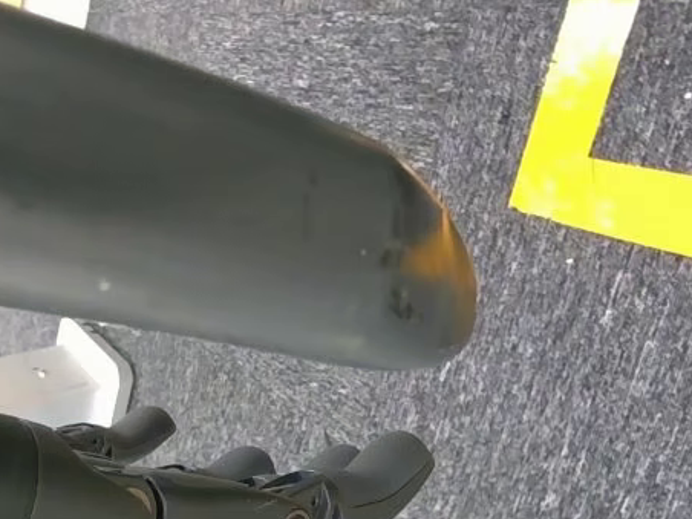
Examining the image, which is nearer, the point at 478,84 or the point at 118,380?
the point at 478,84

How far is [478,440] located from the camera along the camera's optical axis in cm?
66.6

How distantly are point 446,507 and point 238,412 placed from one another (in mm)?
358

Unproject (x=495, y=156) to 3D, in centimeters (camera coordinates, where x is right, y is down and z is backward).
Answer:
(14.0, -9.8, -67.3)

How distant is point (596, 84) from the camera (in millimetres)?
611

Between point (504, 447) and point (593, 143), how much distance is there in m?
0.29

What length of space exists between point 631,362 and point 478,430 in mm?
161

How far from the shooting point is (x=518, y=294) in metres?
0.65

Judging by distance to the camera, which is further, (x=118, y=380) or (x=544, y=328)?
(x=118, y=380)

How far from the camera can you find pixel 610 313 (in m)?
0.59

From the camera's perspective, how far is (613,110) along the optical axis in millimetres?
599

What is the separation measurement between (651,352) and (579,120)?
0.21 metres

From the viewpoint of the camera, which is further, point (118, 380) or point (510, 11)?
point (118, 380)

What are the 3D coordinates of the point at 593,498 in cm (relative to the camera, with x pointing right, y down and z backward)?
(20.7, 20.3, -58.9)

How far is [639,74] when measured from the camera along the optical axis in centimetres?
58.7

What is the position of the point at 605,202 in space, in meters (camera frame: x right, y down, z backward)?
(0.214, -0.047, -0.599)

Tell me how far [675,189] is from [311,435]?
1.582ft

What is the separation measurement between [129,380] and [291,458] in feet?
1.38

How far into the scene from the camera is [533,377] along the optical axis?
0.63 meters

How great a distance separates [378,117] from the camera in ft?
2.55

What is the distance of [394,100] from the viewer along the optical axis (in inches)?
30.12
